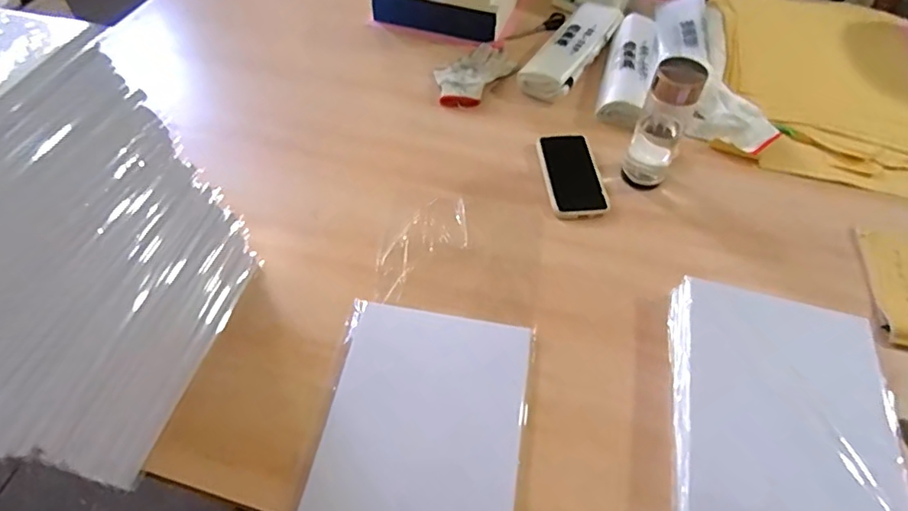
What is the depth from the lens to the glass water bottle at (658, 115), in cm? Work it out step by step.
Edges: (687, 59), (638, 189)
Physical size across the view ≈ 19.9 cm
Size in the image = √((687 − 638)² + (189 − 59)²) = 139 px
Focal length ≈ 530 px
Distance from the camera = focal length × physical size ÷ size in the image = 530 × 19.9 ÷ 139 = 75.9 cm
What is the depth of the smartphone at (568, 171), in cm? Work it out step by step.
Edges: (561, 135), (584, 217)
Physical size across the view ≈ 13.1 cm
Size in the image = √((584 − 561)² + (217 − 135)²) = 85 px
Distance from the camera = focal length × physical size ÷ size in the image = 530 × 13.1 ÷ 85 = 81.7 cm
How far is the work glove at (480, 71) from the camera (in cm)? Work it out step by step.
Edges: (440, 104), (515, 62)
Physical size across the view ≈ 15.9 cm
Size in the image = √((515 − 440)² + (104 − 62)²) = 86 px
Distance from the camera = focal length × physical size ÷ size in the image = 530 × 15.9 ÷ 86 = 98.0 cm
